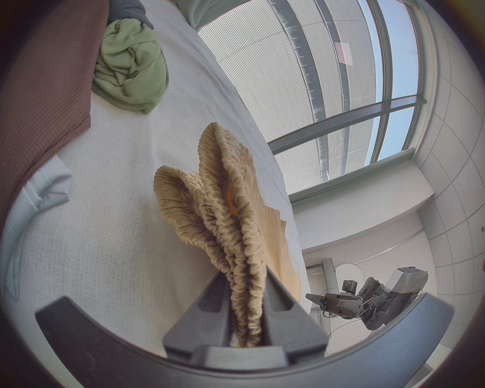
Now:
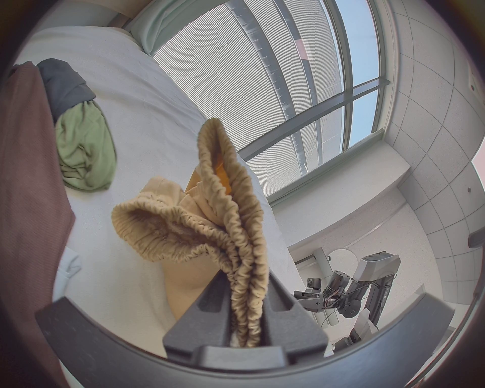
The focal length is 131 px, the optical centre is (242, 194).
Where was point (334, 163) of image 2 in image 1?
[360, 174]
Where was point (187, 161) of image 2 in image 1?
[231, 128]
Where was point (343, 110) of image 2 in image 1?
[376, 120]
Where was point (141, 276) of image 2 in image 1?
[164, 240]
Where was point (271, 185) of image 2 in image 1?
[293, 184]
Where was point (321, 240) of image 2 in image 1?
[332, 251]
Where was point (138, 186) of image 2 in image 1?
[182, 127]
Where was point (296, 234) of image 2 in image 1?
[310, 239]
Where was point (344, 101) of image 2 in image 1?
[381, 111]
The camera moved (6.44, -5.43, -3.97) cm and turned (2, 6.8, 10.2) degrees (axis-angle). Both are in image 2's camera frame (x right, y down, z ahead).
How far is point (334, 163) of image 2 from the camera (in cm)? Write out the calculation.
Same point in image 1: (360, 174)
Lens distortion: too large to triangulate
Depth by eye ≈ 180.4 cm
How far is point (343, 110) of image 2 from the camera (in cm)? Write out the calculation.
Same point in image 1: (376, 120)
Lens distortion: too large to triangulate
Depth by eye ≈ 129.4 cm
